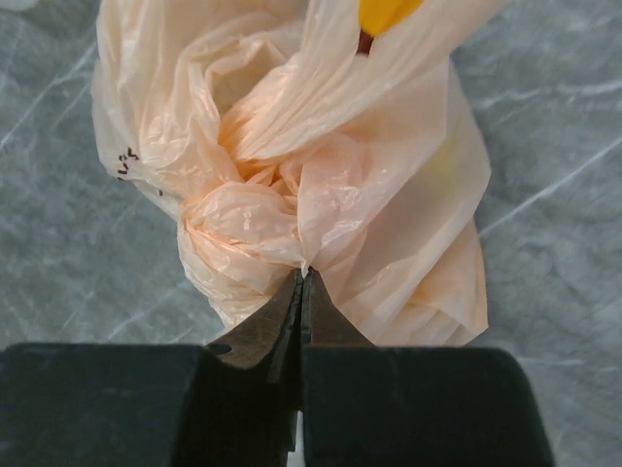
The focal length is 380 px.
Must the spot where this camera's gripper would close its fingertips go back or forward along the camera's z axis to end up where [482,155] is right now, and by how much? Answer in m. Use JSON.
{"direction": "forward", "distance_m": 0.051}

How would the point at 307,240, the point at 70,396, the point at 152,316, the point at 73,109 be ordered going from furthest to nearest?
the point at 73,109, the point at 152,316, the point at 307,240, the point at 70,396

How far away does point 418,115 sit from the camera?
14.5 centimetres

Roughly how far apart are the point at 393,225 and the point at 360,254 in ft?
0.065

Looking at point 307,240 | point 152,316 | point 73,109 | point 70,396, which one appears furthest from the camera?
point 73,109

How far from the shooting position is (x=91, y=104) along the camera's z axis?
0.298 meters

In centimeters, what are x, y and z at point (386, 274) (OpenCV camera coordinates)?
(2.9, 1.8, 16.3)

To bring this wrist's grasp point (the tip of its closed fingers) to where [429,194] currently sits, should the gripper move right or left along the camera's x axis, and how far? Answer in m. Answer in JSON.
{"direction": "right", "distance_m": 0.055}

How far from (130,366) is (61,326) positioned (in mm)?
337

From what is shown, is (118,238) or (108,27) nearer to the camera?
(108,27)

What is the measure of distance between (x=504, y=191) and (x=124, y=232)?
0.858ft

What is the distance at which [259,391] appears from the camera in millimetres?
47

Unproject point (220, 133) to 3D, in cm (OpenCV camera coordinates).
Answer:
(-3.7, -3.7, 14.4)

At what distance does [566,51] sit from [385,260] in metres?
0.156

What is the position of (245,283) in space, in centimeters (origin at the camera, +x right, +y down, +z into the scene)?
(-2.7, 1.9, 14.1)

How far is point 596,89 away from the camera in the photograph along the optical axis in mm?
199

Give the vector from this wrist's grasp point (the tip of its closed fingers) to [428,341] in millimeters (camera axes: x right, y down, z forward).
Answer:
(60, 36, 42)

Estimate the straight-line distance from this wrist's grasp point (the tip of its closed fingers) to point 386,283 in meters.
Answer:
0.036

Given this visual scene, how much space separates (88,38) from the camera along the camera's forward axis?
0.984 feet

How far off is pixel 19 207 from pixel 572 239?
406 mm

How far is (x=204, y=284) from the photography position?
0.148 metres

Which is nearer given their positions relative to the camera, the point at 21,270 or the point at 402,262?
the point at 402,262

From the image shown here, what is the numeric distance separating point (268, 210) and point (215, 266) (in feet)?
0.094

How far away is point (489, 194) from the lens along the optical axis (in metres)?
0.213

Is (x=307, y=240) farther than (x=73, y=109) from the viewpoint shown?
No

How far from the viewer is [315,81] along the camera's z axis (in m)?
0.127

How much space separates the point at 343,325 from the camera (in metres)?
0.090
